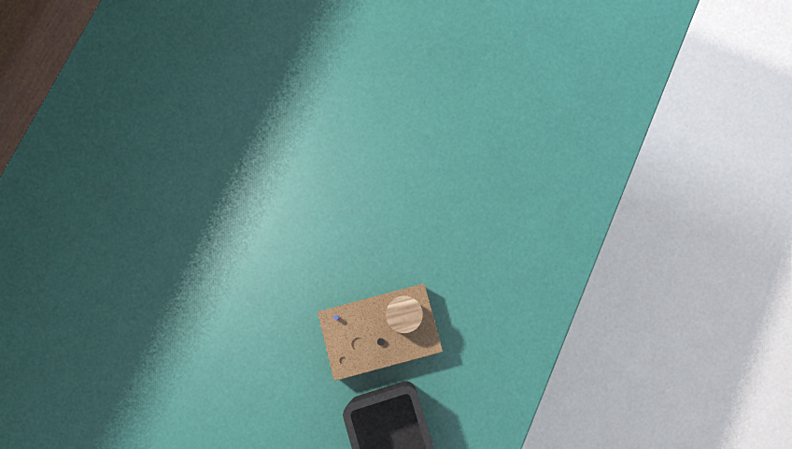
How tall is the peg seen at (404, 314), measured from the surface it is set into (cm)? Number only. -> 4
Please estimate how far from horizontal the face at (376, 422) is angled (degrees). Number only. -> 0
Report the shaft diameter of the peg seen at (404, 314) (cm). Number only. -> 4
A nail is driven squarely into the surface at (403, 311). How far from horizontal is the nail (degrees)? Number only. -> 90
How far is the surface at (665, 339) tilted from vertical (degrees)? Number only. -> 90
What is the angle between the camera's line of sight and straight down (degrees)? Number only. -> 10
